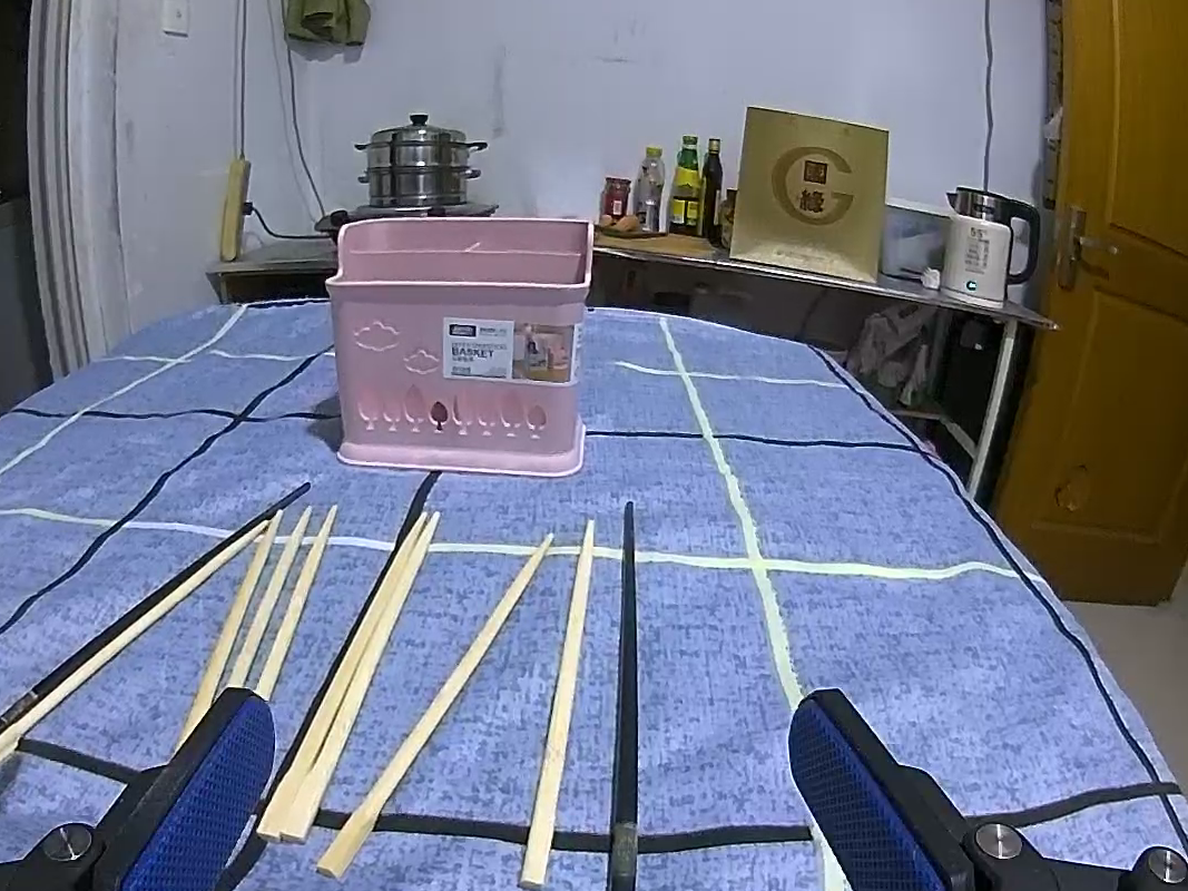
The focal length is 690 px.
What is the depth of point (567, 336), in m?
0.358
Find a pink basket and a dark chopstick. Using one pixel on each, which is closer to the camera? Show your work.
Pink basket: pixel (453, 314), depth ≈ 35.6 cm
Dark chopstick: pixel (620, 867), depth ≈ 17.3 cm
Compare the depths: 17.3 < 35.6
Closer: dark chopstick
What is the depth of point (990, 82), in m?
1.212
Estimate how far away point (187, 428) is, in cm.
44.4
